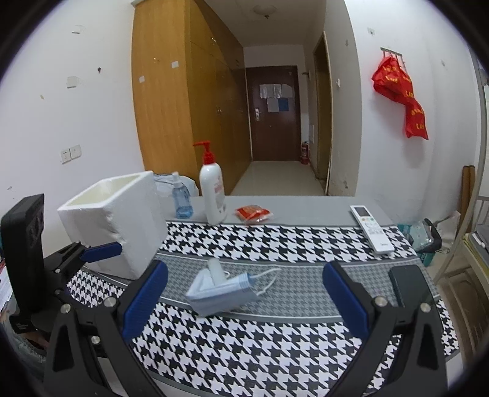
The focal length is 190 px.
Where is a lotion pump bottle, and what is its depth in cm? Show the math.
Position in the image: (212, 192)
Edge pixels: (205, 141), (218, 224)
Size in pixels = sqrt((218 - 205)**2 + (224 - 141)**2) = 84 px
Actual size ~ 19.7 cm
Distance from the camera = focal length * actual size / size in pixels = 190 * 19.7 / 84 = 44.6 cm
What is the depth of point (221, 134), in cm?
205.9
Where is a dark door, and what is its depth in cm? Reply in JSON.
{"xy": [273, 110], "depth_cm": 337.3}
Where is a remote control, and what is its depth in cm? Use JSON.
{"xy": [371, 229], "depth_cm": 34.5}
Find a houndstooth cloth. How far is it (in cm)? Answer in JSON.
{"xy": [275, 336], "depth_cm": 20.2}
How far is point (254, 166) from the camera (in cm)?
358.3
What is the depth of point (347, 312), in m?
0.072
